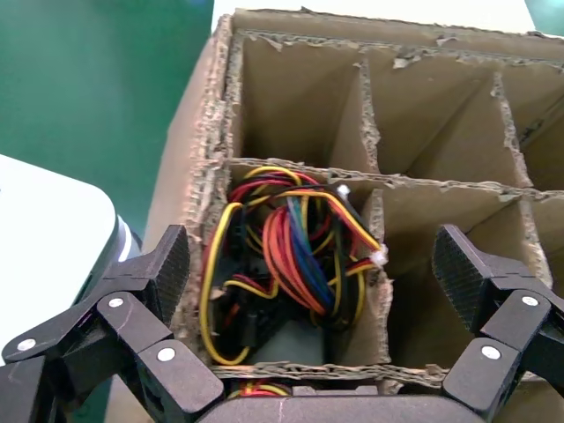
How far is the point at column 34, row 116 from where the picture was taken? The camera sees the point at column 34, row 116 at a depth of 1191 mm.
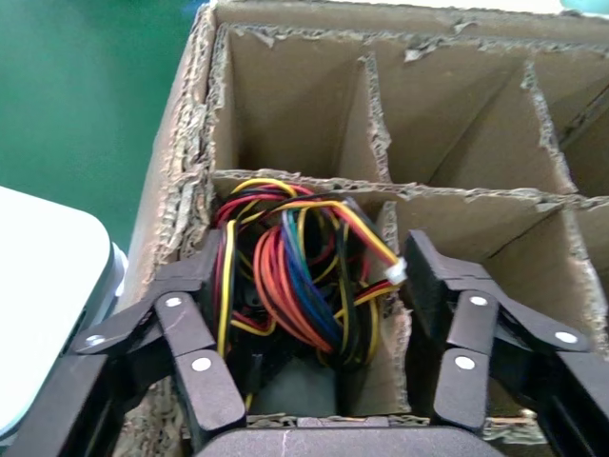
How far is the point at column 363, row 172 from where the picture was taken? The camera sees the point at column 363, row 172 at a depth of 215 mm.
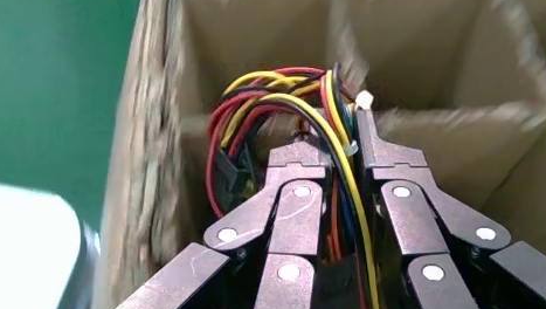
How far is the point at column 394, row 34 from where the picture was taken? The camera sees the point at column 394, row 34 at a depth of 285 mm.
